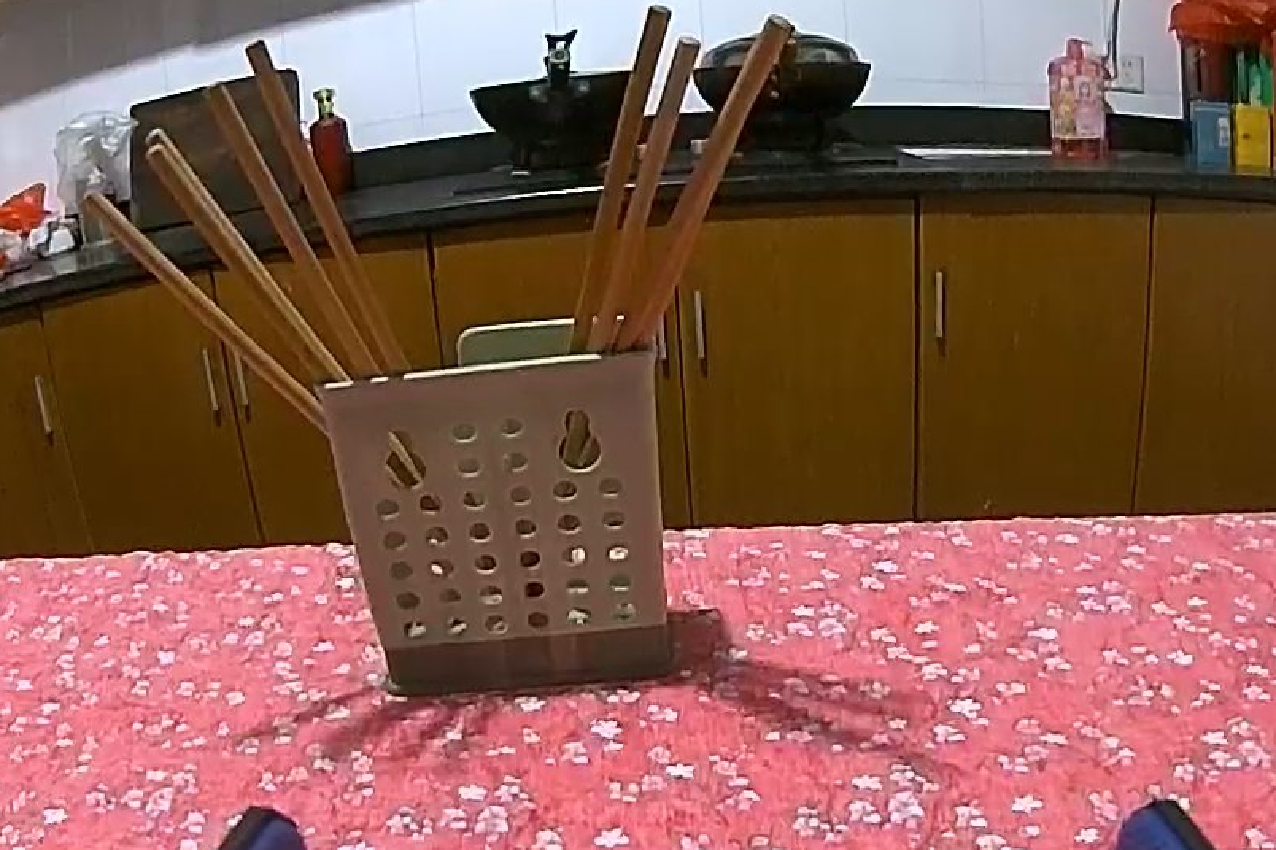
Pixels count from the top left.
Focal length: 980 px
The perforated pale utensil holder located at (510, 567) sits 39.3 centimeters from the camera.
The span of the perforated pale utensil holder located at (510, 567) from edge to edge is 12.6 centimeters.
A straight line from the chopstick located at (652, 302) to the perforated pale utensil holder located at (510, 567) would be 12.2 centimeters long.
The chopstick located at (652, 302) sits 35.5 centimeters from the camera.
